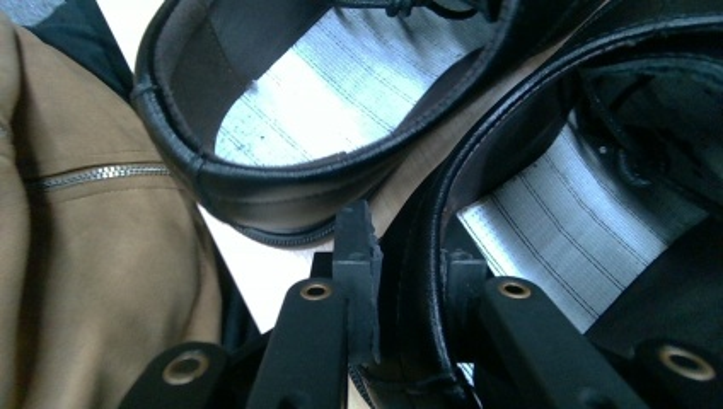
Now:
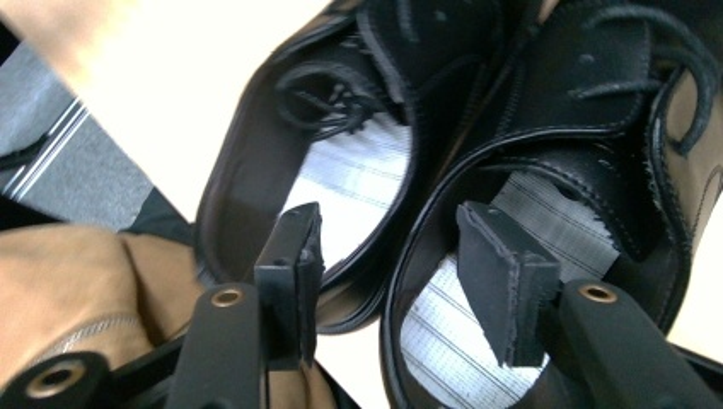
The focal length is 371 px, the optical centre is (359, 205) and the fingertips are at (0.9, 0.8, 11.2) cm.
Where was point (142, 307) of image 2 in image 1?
[19, 121]
